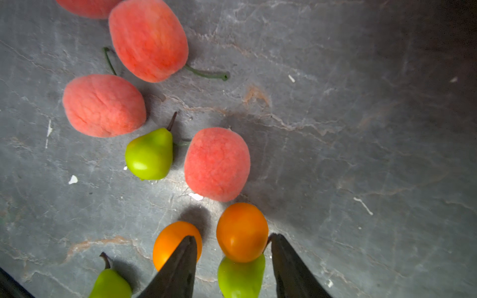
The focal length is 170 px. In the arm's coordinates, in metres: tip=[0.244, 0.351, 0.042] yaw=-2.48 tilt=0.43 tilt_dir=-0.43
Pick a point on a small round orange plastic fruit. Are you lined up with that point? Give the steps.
Small round orange plastic fruit: at (242, 226)
Spot straight below the gripper: (233, 237)
Error right in the image ≈ 0.006 m
Error up in the image ≈ 0.006 m
Image right, in the arm's axes = (cos(yaw), sin(yaw)) = (cos(-2.48), sin(-2.48)) = (-0.789, -0.614)
Image up, in the arm's axes = (-sin(yaw), cos(yaw)) = (0.614, -0.789)
Move = error right × image right + error up × image up = 0.006 × (-0.789, -0.614) + 0.006 × (0.614, -0.789) = (-0.001, -0.008) m
Goal = tip + move = (0.244, 0.351) + (-0.001, -0.008) = (0.243, 0.343) m
Length of the move = √((-0.001)² + (-0.008)²) = 0.008 m
Lined up (within 0.02 m)? 0.008 < 0.02, so yes
